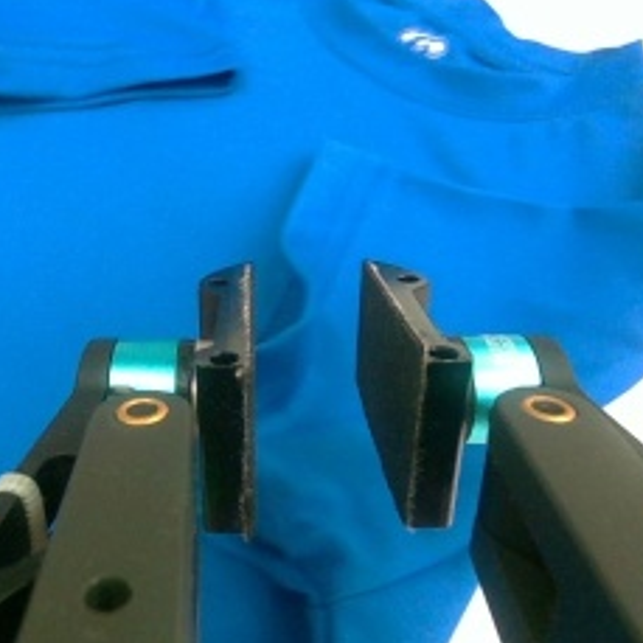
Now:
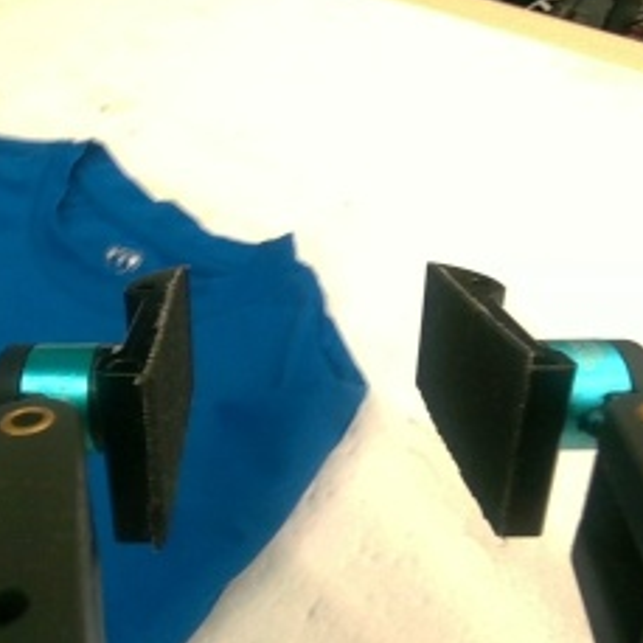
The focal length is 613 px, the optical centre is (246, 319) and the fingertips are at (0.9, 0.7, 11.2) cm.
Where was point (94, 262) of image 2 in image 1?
[386, 42]
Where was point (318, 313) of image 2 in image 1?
out of view
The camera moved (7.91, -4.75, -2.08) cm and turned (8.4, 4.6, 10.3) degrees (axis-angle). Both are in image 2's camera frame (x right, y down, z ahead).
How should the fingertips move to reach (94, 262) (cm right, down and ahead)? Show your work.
Match in image 1: (386, 42)
Lens distortion: small
Corrected for the turn = (386, 42) rotated by (-8.4, -4.6, -10.3) degrees = (289, 132)
Disparity in x = 289 - 94 = 195 px
Pixels from centre = 289 - 246 = 43 px
Depth = (focal length * move right - pixels from centre * move ahead) / disparity = (613 * 7.91 - 43 * (-2.08)) / 195 = (4848.83 - (-89.44)) / 195 = 4938.27 / 195 = 25.3 cm
Right of the camera = (x - centre x) * depth / focal length = (94 - 246) * 25.3 / 613 = -6.3 cm
Down from the camera = (y - centre y) * depth / focal length = (262 - 319) * 25.3 / 613 = -2.4 cm
Offset = (right, down, depth) - fingertips = (-6.3, -2.4, 25.3) - (0.9, 0.7, 11.2) = (-7.2, -3.1, 14.1) cm
Between the fingers? no
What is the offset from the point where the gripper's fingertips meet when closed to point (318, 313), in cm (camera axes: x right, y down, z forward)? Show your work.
Match in image 1: out of view, so can't triangulate
Depth ~ 22.0 cm
Right of the camera = (x - centre x) * depth / focal length = (318 - 246) * 22.0 / 613 = 2.6 cm
Down from the camera = (y - centre y) * depth / focal length = (313 - 319) * 22.0 / 613 = -0.2 cm
Offset = (right, down, depth) - fingertips = (2.6, -0.2, 22.0) - (0.9, 0.7, 11.2) = (1.7, -0.9, 10.8) cm
Between the fingers? no
